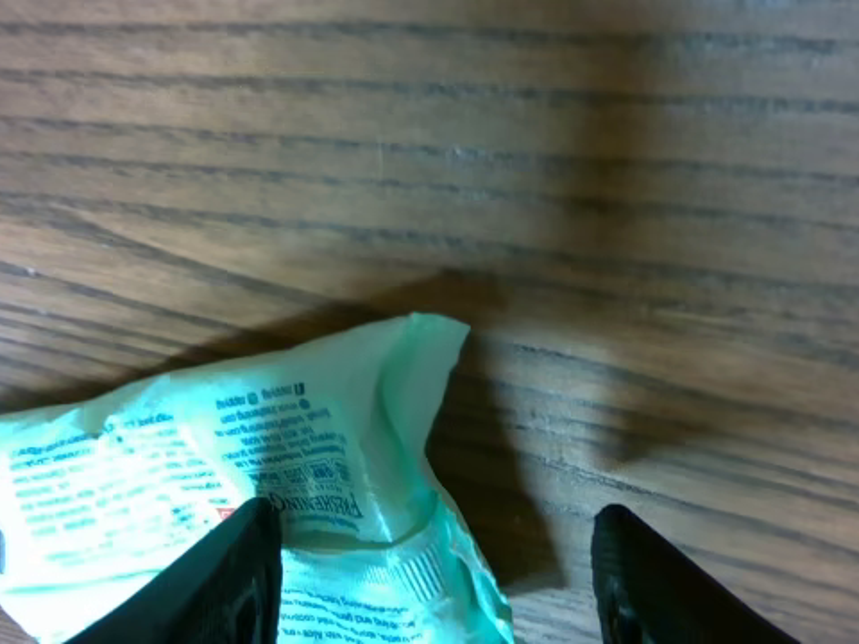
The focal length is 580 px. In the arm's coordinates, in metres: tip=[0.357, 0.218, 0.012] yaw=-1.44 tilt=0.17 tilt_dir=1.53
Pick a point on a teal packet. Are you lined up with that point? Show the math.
Teal packet: at (72, 492)
Spot straight below the gripper: (456, 507)
Gap right in the picture ≈ -0.074 m
Gap up in the picture ≈ -0.006 m, after correcting for the viewing angle (in raw pixels, the point is above the landing spot)
Picture right, in the arm's axes = (cos(yaw), sin(yaw)) = (cos(-1.44), sin(-1.44)) = (0.130, -0.991)
Picture up, in the arm's axes = (-sin(yaw), cos(yaw)) = (0.991, 0.130)
Move = gap right × picture right + gap up × picture up = -0.074 × (0.130, -0.991) + (-0.006) × (0.991, 0.130) = (-0.016, 0.073) m
Goal = tip + move = (0.357, 0.218) + (-0.016, 0.073) = (0.341, 0.291) m
Distance to move = √((-0.016)² + 0.073²) = 0.075 m
Lined up (within 0.02 m)? 0.075 ≥ 0.02, so no
